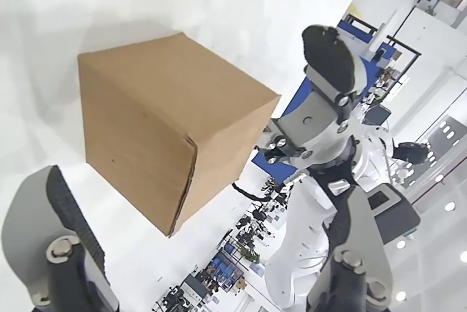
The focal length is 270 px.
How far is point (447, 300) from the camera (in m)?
4.998
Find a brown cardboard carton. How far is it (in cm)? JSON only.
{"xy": [172, 121], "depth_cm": 11.5}
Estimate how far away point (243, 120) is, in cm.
13.5
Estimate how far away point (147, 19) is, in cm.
14.9
